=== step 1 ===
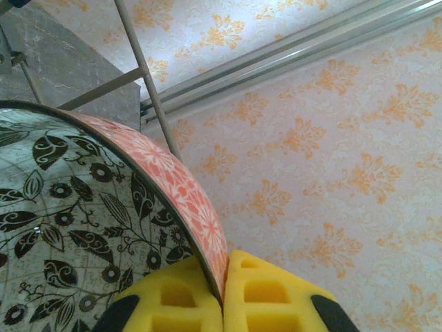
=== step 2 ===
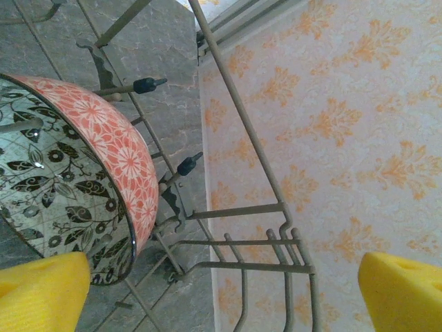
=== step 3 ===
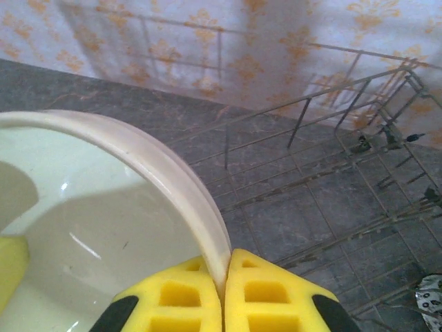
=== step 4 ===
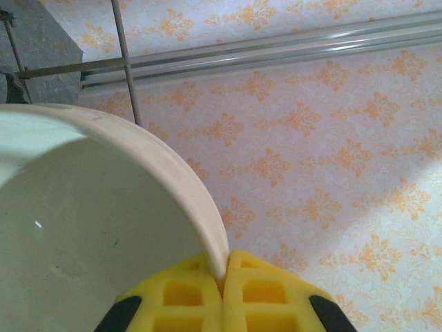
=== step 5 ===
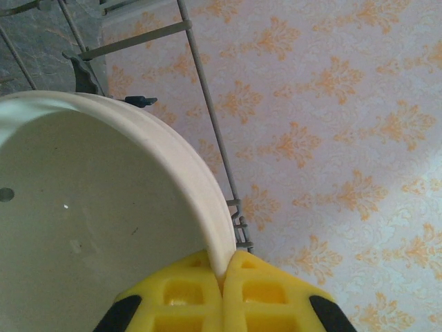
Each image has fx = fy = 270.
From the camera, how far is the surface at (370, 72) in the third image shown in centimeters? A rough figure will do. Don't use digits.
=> Forty centimetres
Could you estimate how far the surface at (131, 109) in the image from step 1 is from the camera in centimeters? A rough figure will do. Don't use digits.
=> Forty centimetres
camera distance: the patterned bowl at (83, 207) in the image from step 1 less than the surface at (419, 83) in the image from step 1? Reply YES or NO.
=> YES
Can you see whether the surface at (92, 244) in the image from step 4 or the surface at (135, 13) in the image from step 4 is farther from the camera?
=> The surface at (135, 13) in the image from step 4
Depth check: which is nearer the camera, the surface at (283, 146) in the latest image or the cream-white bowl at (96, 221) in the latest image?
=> The cream-white bowl at (96, 221) in the latest image
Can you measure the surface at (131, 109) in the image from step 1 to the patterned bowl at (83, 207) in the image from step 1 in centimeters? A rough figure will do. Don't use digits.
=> Twenty-nine centimetres
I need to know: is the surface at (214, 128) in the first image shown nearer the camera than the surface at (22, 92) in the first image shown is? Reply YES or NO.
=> NO
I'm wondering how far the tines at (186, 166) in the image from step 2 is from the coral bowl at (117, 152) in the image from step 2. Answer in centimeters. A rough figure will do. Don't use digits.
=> Eight centimetres
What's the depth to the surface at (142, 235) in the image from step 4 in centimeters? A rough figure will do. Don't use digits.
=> Thirteen centimetres
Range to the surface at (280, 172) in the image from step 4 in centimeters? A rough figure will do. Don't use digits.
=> Forty-one centimetres
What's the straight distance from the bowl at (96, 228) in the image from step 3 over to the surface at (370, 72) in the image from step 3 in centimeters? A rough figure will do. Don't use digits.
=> Forty-two centimetres
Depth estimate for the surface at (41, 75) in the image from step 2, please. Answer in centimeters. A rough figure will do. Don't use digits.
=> Twenty-three centimetres
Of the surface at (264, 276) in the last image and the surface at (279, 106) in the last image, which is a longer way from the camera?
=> The surface at (279, 106) in the last image
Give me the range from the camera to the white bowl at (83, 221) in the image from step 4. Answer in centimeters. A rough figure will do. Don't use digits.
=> Thirteen centimetres
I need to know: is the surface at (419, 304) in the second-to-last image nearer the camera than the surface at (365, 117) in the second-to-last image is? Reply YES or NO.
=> YES
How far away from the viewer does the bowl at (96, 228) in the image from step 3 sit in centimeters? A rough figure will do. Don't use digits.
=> Thirteen centimetres
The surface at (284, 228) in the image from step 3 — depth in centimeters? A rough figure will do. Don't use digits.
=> Forty-two centimetres
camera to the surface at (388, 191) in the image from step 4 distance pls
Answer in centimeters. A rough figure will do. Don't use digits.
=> Thirty-eight centimetres
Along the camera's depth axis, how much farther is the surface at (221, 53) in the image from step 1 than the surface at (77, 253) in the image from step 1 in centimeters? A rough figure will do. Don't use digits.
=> Twenty-six centimetres
